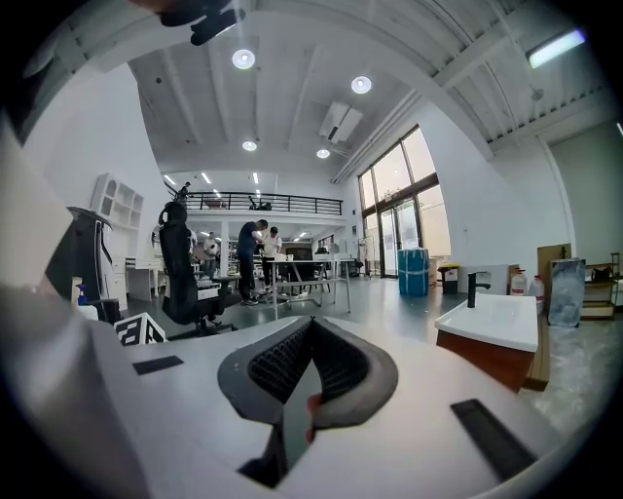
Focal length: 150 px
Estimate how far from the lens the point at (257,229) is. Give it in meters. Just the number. 2.48
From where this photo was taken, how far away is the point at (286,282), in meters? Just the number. 2.14
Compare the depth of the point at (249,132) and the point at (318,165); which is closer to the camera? point at (249,132)
